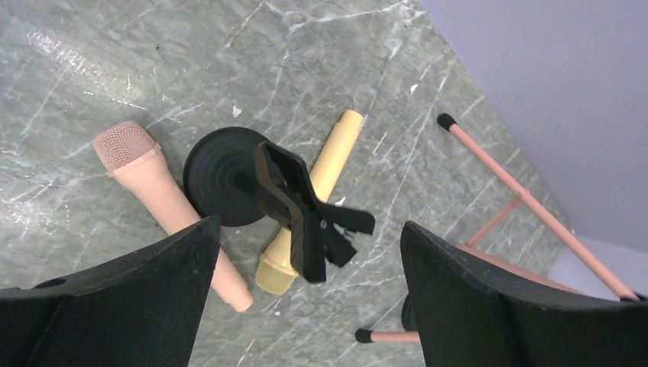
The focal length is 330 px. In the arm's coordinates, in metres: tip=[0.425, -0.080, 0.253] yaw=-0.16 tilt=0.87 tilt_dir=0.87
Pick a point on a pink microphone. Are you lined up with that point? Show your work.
Pink microphone: at (127, 148)
Spot straight below the gripper: (286, 212)
Offset right in the image: about -0.069 m
Offset up in the image: about 0.025 m
Image right, in the arm's axes = (cos(yaw), sin(yaw)) = (cos(-0.16), sin(-0.16)) = (0.987, -0.159)
Image up, in the arm's axes = (-sin(yaw), cos(yaw)) = (0.159, 0.987)
Move = offset right * image right + offset up * image up = -0.069 * (0.987, -0.159) + 0.025 * (0.159, 0.987) = (-0.064, 0.036) m
Goal = tip + move = (0.425, -0.080) + (-0.064, 0.036) = (0.361, -0.044) m
Distance to move = sqrt((-0.064)^2 + 0.036^2) = 0.073 m
Lined up (within 0.02 m)? 0.073 >= 0.02, so no
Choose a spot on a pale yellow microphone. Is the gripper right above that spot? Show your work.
Pale yellow microphone: at (275, 277)
Spot straight below the gripper: (286, 212)
Offset right in the image: about 0.064 m (as if seen from straight overhead; perspective puts the point's pixel left of the landing spot)
Offset up in the image: about -0.121 m
Image right, in the arm's axes = (cos(yaw), sin(yaw)) = (cos(-0.16), sin(-0.16)) = (0.987, -0.159)
Image up, in the arm's axes = (-sin(yaw), cos(yaw)) = (0.159, 0.987)
Move = offset right * image right + offset up * image up = 0.064 * (0.987, -0.159) + (-0.121) * (0.159, 0.987) = (0.044, -0.130) m
Goal = tip + move = (0.425, -0.080) + (0.044, -0.130) = (0.469, -0.210) m
Distance to move = sqrt(0.044^2 + (-0.130)^2) = 0.137 m
Lined up (within 0.02 m)? 0.137 >= 0.02, so no
